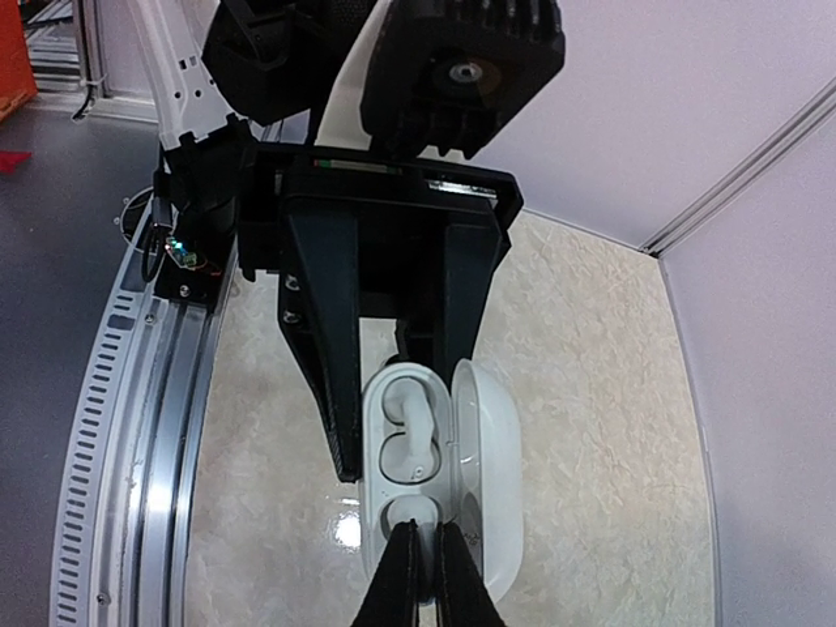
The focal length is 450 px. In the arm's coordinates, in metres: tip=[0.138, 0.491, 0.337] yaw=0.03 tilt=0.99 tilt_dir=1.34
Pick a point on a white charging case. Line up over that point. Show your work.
White charging case: at (474, 486)
Spot straight below the gripper: (425, 541)
Error right in the picture ≈ 0.010 m
Error up in the picture ≈ 0.013 m
Picture right, in the arm's axes = (cos(yaw), sin(yaw)) = (cos(0.03), sin(0.03)) = (1.000, 0.030)
Picture up, in the arm's axes = (-sin(yaw), cos(yaw)) = (-0.030, 1.000)
Move = error right × picture right + error up × picture up = 0.010 × (1.000, 0.030) + 0.013 × (-0.030, 1.000) = (0.010, 0.013) m
Target = tip + move = (0.138, 0.491) + (0.010, 0.013) = (0.148, 0.504) m
Length of the move = √(0.010² + 0.013²) = 0.016 m
Lined up to begin with (within 0.02 m)? 0.016 < 0.02, so yes
